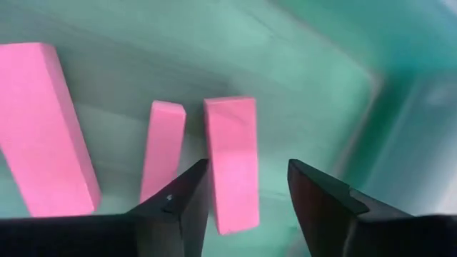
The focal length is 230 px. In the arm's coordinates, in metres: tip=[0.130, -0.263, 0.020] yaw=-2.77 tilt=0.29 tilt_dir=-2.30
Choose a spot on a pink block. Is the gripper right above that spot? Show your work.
Pink block: at (230, 111)
Going straight down, the gripper lands at: (247, 158)
Gap right in the image ≈ -0.008 m
Gap up in the image ≈ 0.026 m
Image right, in the arm's axes = (cos(yaw), sin(yaw)) = (cos(-2.77), sin(-2.77)) = (-0.932, -0.363)
Image up, in the arm's axes = (-sin(yaw), cos(yaw)) = (0.363, -0.932)
Move = gap right · image right + gap up · image up = -0.008 · (-0.932, -0.363) + 0.026 · (0.363, -0.932) = (0.017, -0.021) m
New position = tip + move = (0.130, -0.263) + (0.017, -0.021) = (0.147, -0.284) m
Distance to move = √(0.017² + (-0.021)²) = 0.027 m
Lined up (within 0.02 m)? 0.027 ≥ 0.02, so no
